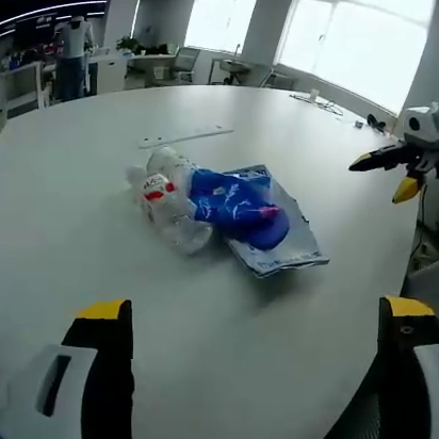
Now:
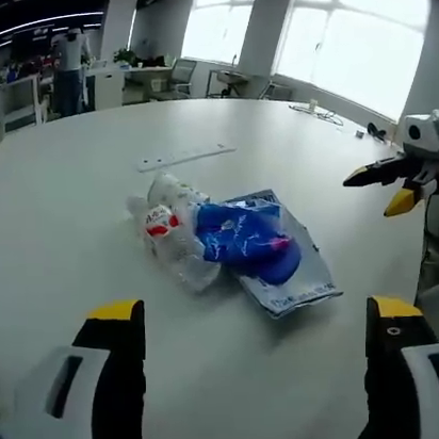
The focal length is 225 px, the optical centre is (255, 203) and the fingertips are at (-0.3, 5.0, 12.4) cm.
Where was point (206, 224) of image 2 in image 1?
[199, 188]
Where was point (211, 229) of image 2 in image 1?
[203, 193]
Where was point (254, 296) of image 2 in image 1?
[241, 259]
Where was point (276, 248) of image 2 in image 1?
[265, 215]
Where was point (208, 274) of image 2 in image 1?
[199, 236]
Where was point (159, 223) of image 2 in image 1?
[156, 188]
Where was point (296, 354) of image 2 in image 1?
[285, 316]
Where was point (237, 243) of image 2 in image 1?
[227, 207]
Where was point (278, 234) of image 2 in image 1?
[268, 204]
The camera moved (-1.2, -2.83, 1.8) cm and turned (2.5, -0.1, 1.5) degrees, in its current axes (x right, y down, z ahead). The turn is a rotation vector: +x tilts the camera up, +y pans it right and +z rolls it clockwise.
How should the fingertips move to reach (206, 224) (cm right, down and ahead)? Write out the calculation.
In image 1: (199, 188)
Lens distortion: small
With the camera's turn undone = (199, 188) rotated by (-2.5, 0.1, -1.5) degrees = (199, 199)
Parallax in y = 199 - 224 = -25 px
Pixels from centre = 199 - 203 = -4 px
Depth = (focal length × move down - pixels from centre × move ahead) / parallax = (225 × (-2.83) - (-4) × 1.8) / (-25) = (-636.75 - (-7.2)) / (-25) = -629.55 / (-25) = 25.2 cm
Right of the camera = (x - centre x) × depth / focal length = (206 - 255) × 25.2 / 225 = -5.5 cm
Down from the camera = (y - centre y) × depth / focal length = (224 - 203) × 25.2 / 225 = 2.4 cm
Offset = (right, down, depth) - fingertips = (-5.5, 2.4, 25.2) - (-0.3, 5.0, 12.4) = (-5.2, -2.6, 12.8) cm
Between the fingers? no
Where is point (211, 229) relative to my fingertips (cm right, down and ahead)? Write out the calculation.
In image 1: (203, 193)
Lens distortion: small
With the camera's turn undone = (203, 193) rotated by (-2.5, 0.1, -1.5) degrees = (203, 204)
Parallax in y = 204 - 229 = -25 px
Pixels from centre = 204 - 203 = 1 px
Depth = (focal length × move down - pixels from centre × move ahead) / parallax = (225 × (-2.83) - 1 × 1.8) / (-25) = (-636.75 - 1.8) / (-25) = -638.55 / (-25) = 25.5 cm
Right of the camera = (x - centre x) × depth / focal length = (211 - 255) × 25.5 / 225 = -5.0 cm
Down from the camera = (y - centre y) × depth / focal length = (229 - 203) × 25.5 / 225 = 2.9 cm
Offset = (right, down, depth) - fingertips = (-5.0, 2.9, 25.5) - (-0.3, 5.0, 12.4) = (-4.7, -2.1, 13.1) cm
Between the fingers? no
